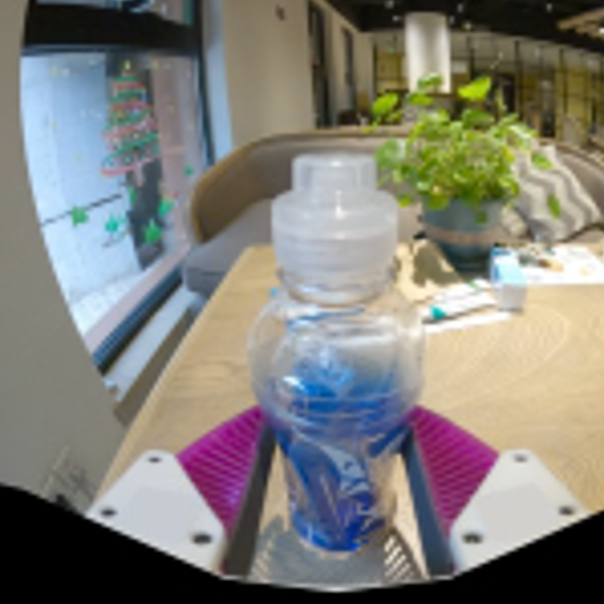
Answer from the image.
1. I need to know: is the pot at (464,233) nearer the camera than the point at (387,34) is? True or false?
true
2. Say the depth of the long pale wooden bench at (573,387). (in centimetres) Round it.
about 28 centimetres
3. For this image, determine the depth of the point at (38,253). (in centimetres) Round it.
about 58 centimetres
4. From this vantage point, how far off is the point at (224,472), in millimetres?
about 98 millimetres
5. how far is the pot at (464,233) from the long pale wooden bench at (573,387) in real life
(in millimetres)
about 290 millimetres
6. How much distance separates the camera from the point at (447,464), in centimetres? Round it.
about 10 centimetres
